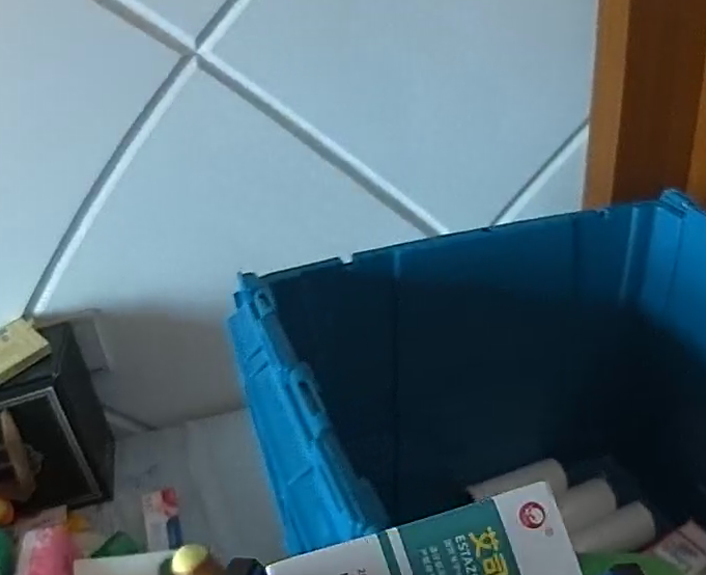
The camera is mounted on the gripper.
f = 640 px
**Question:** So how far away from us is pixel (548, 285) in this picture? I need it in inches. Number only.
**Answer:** 23

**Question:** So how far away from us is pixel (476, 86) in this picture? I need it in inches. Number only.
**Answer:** 31

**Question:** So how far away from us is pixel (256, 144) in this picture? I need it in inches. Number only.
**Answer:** 29

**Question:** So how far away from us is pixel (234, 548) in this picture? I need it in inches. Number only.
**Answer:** 24

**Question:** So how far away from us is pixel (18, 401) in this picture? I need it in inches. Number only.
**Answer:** 23

